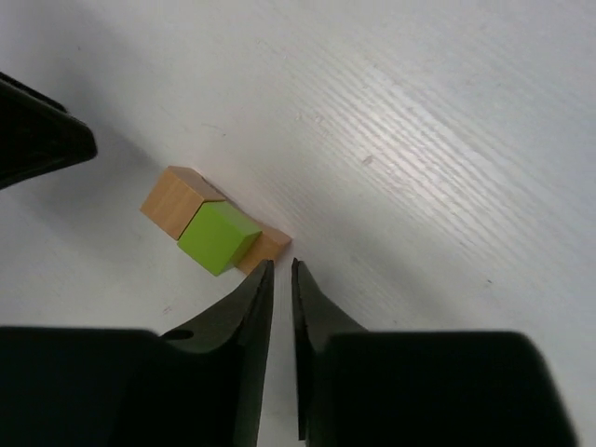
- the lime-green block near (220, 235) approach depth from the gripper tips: 0.021 meters
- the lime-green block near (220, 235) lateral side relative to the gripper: Left
